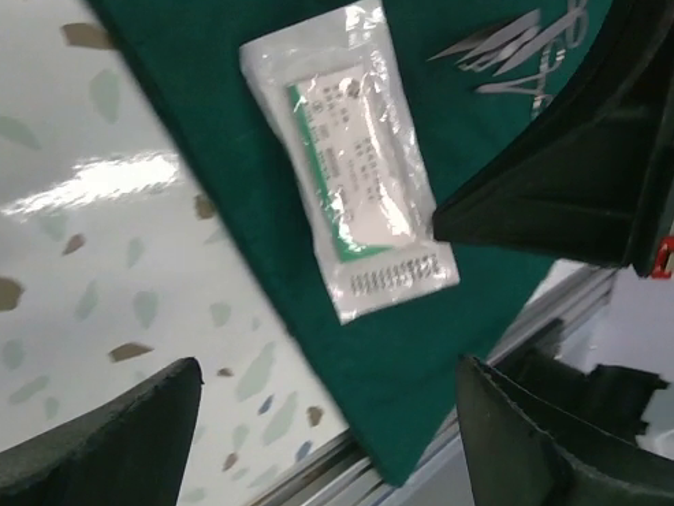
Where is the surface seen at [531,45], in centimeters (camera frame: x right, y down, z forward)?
(13.7, -14.6, 37.5)

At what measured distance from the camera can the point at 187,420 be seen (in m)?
0.136

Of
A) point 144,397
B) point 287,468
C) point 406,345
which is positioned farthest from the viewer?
point 406,345

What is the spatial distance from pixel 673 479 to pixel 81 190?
18.8cm

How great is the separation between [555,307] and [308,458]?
1.310 ft

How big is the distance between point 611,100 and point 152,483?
17.9 centimetres

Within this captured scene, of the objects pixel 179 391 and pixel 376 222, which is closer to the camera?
pixel 179 391

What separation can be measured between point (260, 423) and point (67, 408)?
113mm

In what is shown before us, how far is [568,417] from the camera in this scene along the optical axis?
9.6 cm

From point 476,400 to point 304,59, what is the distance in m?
0.152

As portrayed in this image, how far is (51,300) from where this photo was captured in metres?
0.192

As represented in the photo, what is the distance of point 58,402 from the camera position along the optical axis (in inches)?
8.10

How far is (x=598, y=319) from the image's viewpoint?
0.777m

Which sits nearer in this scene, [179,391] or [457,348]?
[179,391]

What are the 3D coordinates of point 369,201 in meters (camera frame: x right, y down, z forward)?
(0.014, -0.022, 0.229)

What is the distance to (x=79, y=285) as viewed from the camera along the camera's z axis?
198mm

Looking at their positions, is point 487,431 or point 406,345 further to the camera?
point 406,345

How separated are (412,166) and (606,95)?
0.257 ft

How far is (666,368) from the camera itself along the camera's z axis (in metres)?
0.746

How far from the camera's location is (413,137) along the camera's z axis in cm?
22.6

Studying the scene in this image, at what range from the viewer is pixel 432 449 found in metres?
0.475

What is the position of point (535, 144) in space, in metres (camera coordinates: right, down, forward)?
(0.077, -0.042, 0.206)

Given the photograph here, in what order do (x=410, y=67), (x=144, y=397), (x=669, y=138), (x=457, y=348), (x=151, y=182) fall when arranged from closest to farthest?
1. (x=144, y=397)
2. (x=669, y=138)
3. (x=151, y=182)
4. (x=410, y=67)
5. (x=457, y=348)
